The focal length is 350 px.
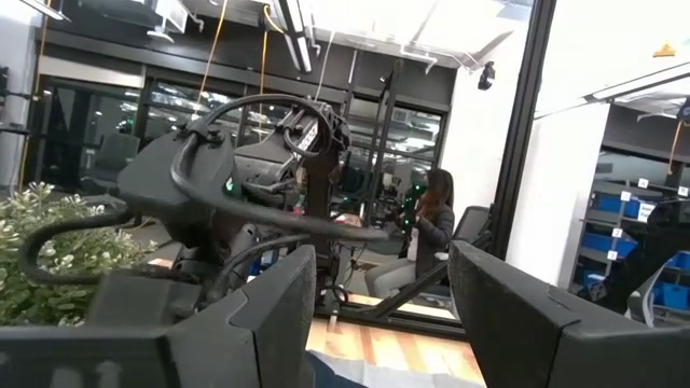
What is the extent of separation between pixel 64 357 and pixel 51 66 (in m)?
5.339

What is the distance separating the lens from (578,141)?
3.778 m

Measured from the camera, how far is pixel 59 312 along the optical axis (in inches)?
10.74

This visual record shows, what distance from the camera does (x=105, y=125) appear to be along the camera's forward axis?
405.8 cm

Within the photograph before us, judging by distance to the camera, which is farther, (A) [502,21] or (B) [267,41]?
(B) [267,41]

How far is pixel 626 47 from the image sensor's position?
3.253m

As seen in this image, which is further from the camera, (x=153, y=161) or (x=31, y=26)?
(x=31, y=26)

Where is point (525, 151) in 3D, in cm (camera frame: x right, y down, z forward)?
(37.0, -9.7, 72.7)

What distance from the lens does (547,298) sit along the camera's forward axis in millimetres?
68

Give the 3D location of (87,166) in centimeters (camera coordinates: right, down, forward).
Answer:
(-302.8, -36.0, 400.8)

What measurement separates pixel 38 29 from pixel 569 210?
6.157m

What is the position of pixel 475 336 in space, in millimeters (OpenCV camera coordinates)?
(32, 35, 88)

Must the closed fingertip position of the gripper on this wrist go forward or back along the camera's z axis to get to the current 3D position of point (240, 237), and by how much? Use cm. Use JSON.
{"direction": "forward", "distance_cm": 14.1}

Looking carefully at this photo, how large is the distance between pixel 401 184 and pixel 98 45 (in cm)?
398.9

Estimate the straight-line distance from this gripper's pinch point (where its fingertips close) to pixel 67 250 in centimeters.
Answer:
30.4

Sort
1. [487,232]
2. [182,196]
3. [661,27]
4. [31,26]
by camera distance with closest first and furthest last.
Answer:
[182,196] → [487,232] → [661,27] → [31,26]

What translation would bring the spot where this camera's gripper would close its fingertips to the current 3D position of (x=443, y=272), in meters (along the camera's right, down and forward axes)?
(0.187, 0.136, 0.615)

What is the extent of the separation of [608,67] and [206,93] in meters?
4.333

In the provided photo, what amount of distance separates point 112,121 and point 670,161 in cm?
679.1

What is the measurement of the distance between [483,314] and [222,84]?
15.220ft

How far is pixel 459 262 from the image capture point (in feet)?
0.318

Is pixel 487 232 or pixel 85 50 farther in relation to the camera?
pixel 85 50

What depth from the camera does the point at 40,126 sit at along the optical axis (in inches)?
150.15

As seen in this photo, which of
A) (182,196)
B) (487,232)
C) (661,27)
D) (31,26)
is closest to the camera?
(182,196)

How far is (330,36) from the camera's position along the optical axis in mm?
4305

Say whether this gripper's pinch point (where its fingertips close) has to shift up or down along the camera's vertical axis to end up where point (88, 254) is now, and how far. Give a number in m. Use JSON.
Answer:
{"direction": "down", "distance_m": 0.029}

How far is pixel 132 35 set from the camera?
4.053 m
